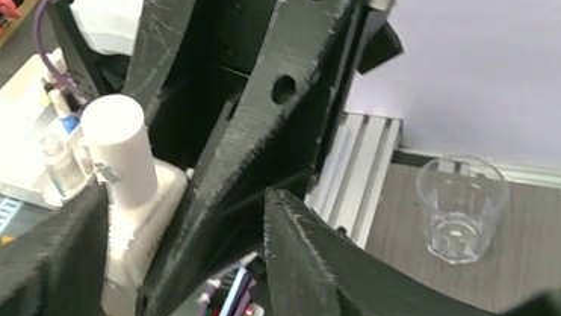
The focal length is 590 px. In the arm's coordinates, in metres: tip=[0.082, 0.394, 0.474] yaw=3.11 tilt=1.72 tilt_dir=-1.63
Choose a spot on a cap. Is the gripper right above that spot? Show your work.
Cap: at (126, 162)
Going straight down, the gripper lands: below the image
Error right in the image: about -0.014 m
Error up in the image: about 0.008 m
Image right, in the arm's axes = (cos(yaw), sin(yaw)) = (cos(3.11), sin(3.11)) = (-1.000, 0.032)
Image up, in the arm's axes = (-sin(yaw), cos(yaw)) = (-0.032, -1.000)
Move = error right * image right + error up * image up = -0.014 * (-1.000, 0.032) + 0.008 * (-0.032, -1.000) = (0.014, -0.008) m
Goal = tip + move = (0.082, 0.394) + (0.014, -0.008) = (0.096, 0.386) m
Distance to move = sqrt(0.014^2 + (-0.008)^2) = 0.016 m
Lined up (within 0.02 m)? 0.016 < 0.02, so yes
